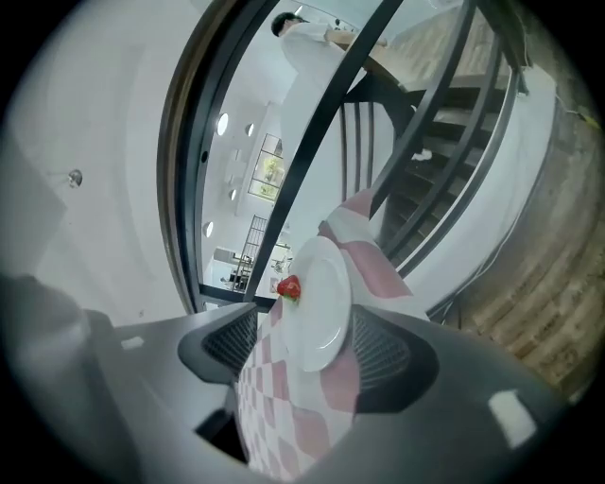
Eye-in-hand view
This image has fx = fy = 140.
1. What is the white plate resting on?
The white plate is on a pink and white checkered cloth.
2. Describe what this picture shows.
A wide-angle wrist camera view shows a gripper over a checkered cloth with a white plate and a small red object, with dark railings, stairs and a person in the background.
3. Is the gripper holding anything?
No, the gripper's jaws are open and do not appear to be holding anything.
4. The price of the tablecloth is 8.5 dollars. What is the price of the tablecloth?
8.5 dollars
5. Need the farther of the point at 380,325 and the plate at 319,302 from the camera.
the plate at 319,302
